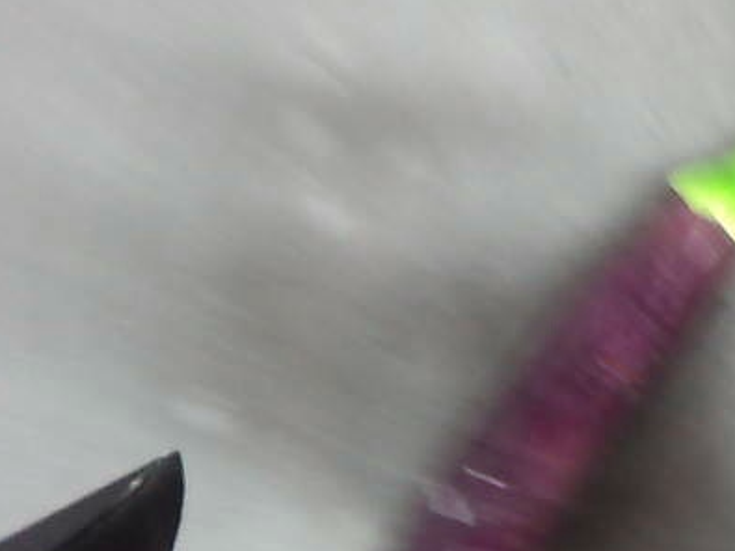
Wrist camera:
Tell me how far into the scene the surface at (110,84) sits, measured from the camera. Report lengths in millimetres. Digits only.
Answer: 371
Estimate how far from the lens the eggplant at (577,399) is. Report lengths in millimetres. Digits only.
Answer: 220
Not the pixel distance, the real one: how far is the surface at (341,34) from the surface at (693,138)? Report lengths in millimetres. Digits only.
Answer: 134
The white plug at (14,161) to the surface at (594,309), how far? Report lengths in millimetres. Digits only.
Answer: Not in the image
